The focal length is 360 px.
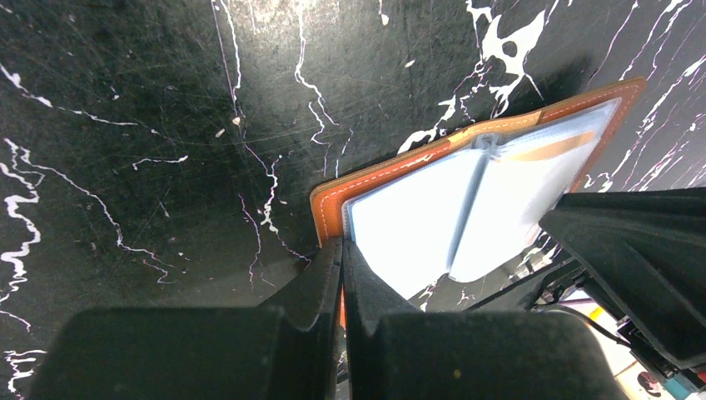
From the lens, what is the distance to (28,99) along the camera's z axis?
7.1 cm

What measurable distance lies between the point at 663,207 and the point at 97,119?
0.688ft

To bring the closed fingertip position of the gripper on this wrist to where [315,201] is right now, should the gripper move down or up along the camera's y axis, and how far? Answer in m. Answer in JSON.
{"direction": "up", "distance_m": 0.019}

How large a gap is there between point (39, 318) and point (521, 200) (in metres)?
0.201

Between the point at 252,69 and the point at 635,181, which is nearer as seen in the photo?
the point at 252,69

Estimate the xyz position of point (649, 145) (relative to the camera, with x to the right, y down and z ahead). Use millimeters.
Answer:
(222, -42, 260)

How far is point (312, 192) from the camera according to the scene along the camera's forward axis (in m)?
0.127

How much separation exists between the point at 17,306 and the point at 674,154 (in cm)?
43.3

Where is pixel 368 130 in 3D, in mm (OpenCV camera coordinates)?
(7, -24, 120)

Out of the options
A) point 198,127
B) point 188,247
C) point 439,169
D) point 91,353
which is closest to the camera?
point 91,353

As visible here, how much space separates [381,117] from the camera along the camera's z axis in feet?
0.391

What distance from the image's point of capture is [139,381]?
30 millimetres

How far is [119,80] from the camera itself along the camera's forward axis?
7.6 centimetres

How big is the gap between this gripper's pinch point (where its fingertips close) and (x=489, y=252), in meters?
0.111

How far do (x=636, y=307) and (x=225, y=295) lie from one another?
7.23 inches

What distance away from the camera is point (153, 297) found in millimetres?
125

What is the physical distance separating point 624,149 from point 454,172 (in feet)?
0.575

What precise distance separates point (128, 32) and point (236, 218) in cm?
6.2

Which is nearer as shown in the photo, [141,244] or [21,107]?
[21,107]

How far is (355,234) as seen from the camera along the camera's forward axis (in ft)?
0.468

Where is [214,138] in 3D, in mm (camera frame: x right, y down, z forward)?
(-35, -17, 96)

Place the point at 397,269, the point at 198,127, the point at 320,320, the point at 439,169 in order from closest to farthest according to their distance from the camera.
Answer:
the point at 320,320 → the point at 198,127 → the point at 439,169 → the point at 397,269

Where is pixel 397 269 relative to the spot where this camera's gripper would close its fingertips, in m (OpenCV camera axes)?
(0.028, 0.015, 0.029)

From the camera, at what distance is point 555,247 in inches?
12.76

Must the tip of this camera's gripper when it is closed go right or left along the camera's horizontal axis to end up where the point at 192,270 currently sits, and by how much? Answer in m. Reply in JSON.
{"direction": "left", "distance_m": 0.051}

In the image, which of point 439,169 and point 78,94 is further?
point 439,169

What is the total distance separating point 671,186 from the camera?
37.6 centimetres
